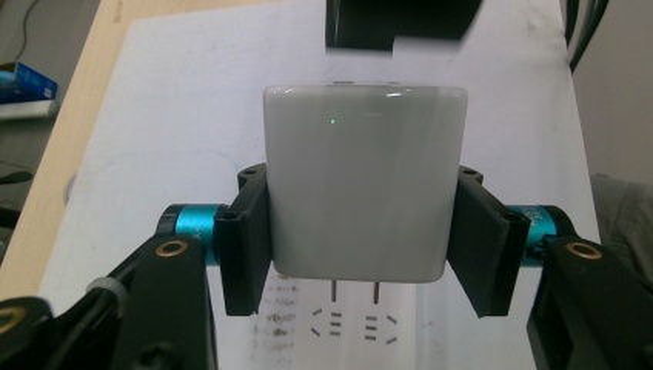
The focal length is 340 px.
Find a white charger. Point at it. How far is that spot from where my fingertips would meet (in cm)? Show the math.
Where the fingertips would meet: pixel (355, 207), depth ~ 11.4 cm
White charger: pixel (364, 141), depth ~ 8.6 cm
Ahead = object depth - fingertip depth = 8.6 - 11.4 = -2.8 cm
Right of the fingertips ~ 0.0 cm
Down from the fingertips ~ -1.9 cm
Straight-line distance = sqrt(ahead**2 + right**2 + down**2) = sqrt((-2.8)**2 + 0.0**2 + (-1.9)**2) = 3.4 cm
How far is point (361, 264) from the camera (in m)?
0.097
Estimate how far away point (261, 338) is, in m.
0.276
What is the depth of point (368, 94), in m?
0.083
